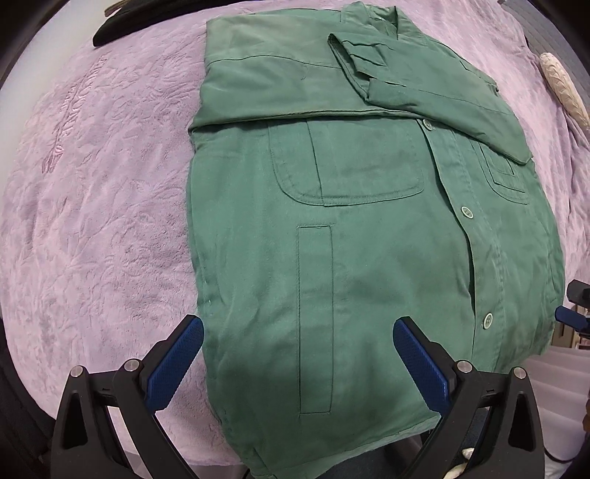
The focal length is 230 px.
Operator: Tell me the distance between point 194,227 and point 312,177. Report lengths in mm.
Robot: About 97 mm
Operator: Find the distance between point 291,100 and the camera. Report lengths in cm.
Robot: About 17.5 cm
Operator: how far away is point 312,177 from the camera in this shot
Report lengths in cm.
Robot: About 16.9 cm
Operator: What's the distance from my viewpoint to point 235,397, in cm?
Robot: About 12.9 cm
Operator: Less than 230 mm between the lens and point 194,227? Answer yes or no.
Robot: Yes
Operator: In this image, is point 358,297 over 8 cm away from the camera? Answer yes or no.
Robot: Yes
